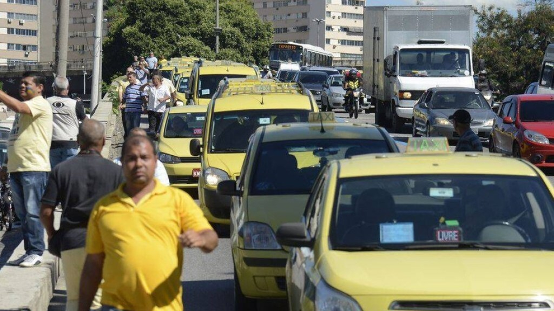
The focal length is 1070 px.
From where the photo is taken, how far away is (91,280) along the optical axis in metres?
5.29

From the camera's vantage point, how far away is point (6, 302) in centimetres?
763

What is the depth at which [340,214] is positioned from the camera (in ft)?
20.4

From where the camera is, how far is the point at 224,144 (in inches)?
532

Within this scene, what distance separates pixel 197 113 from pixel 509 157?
486 inches

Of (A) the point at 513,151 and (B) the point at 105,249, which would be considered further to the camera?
(A) the point at 513,151

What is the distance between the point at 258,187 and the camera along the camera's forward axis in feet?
29.4

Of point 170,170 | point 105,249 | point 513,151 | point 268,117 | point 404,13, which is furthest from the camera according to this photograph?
point 404,13

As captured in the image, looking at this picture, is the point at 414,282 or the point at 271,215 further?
the point at 271,215

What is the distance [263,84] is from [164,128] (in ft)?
10.9

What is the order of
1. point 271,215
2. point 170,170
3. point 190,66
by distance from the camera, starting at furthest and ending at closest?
point 190,66 > point 170,170 > point 271,215

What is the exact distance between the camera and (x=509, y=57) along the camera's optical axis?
6216 centimetres

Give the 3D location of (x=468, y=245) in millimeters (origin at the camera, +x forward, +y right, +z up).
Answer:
(5926, 1066, -502)

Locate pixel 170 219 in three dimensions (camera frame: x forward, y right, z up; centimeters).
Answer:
(513, -51, -31)

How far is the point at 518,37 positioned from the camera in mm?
64125

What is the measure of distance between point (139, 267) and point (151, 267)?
6 centimetres

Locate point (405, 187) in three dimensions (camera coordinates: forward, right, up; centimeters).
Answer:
(666, 80, -20)

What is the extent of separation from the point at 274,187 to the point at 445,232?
3140 millimetres

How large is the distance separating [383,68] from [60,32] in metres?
16.1

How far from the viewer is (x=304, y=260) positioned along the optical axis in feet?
20.4

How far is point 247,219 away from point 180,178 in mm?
8237

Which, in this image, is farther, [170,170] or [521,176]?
[170,170]

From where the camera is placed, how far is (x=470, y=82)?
2962 centimetres
